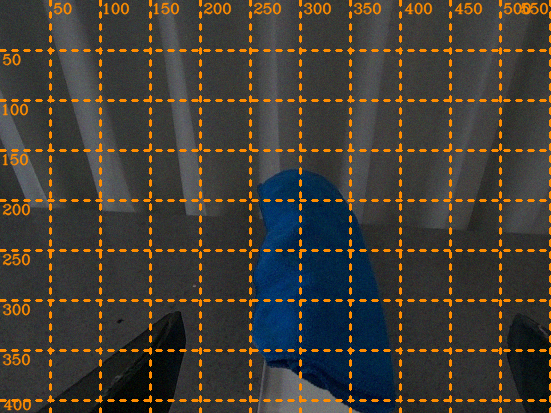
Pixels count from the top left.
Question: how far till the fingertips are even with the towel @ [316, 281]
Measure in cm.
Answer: 19.7 centimetres

